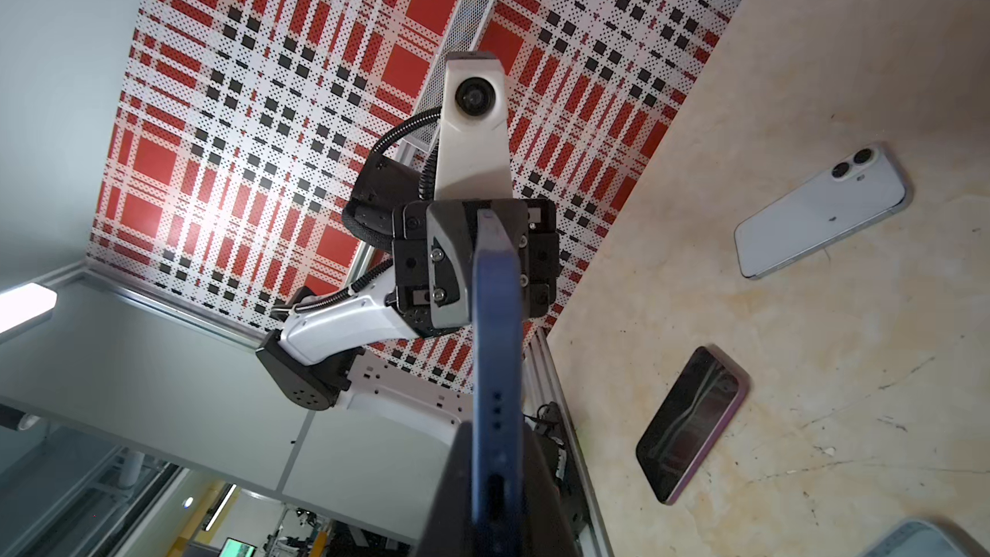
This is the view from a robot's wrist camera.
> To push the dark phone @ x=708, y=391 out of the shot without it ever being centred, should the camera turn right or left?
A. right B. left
B
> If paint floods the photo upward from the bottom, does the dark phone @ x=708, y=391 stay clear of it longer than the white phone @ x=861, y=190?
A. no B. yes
A
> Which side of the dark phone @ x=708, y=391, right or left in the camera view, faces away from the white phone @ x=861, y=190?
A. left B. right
A
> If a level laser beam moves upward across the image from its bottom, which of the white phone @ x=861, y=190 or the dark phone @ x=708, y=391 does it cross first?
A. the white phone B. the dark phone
B
